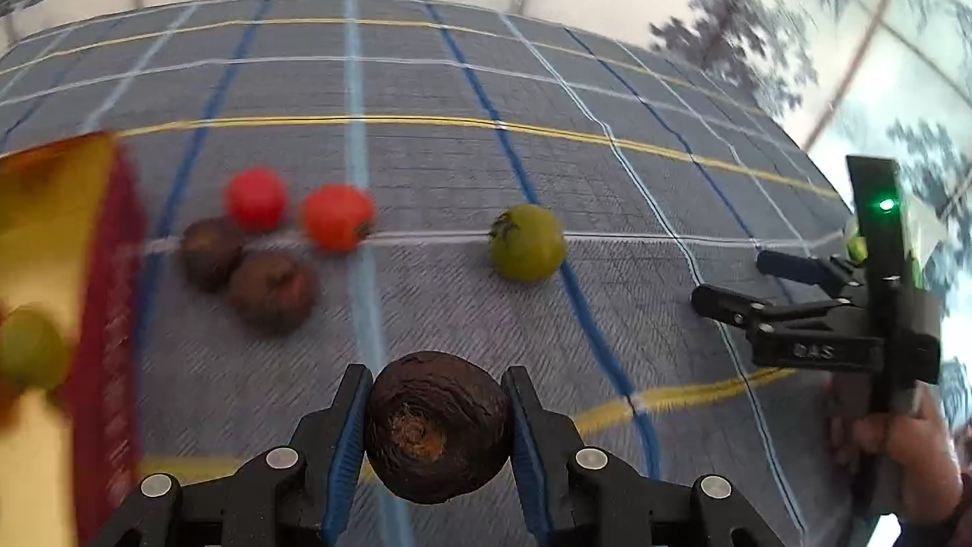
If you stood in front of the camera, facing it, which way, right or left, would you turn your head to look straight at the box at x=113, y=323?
right
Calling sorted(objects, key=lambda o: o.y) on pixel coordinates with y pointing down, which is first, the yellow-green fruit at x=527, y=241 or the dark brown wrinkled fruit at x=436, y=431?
the yellow-green fruit
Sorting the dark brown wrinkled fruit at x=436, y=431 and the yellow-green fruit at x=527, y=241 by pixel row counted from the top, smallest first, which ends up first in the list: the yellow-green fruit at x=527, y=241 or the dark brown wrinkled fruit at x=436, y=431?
the yellow-green fruit
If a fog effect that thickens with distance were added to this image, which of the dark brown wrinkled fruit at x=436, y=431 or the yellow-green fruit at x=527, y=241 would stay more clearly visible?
the dark brown wrinkled fruit
